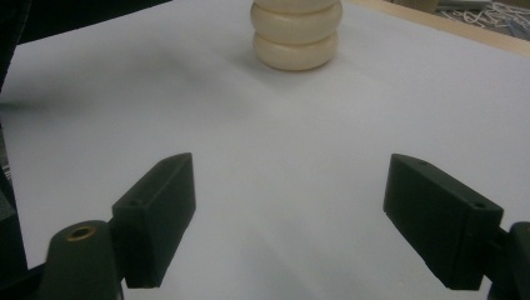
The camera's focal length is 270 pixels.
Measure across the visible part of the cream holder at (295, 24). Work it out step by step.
Real size ≈ 9.0 cm
Opposite edges: (255, 35), (336, 35)
Size in pixels = 336 − 255 = 81 px
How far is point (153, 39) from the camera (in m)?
0.386
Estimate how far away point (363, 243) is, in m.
0.179
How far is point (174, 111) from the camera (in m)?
0.278
